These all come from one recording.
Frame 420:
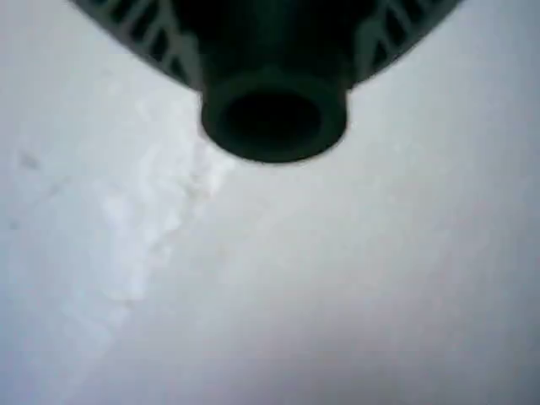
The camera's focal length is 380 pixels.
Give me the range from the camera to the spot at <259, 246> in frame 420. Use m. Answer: 0.217 m
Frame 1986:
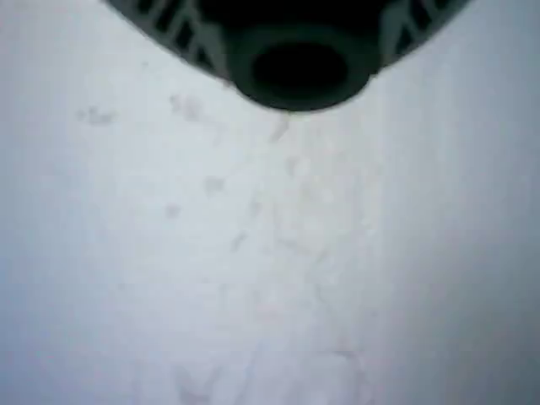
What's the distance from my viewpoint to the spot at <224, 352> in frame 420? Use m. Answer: 0.249 m
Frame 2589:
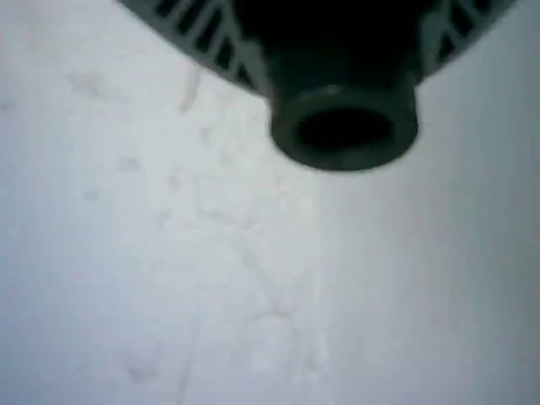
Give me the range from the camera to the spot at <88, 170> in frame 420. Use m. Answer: 0.197 m
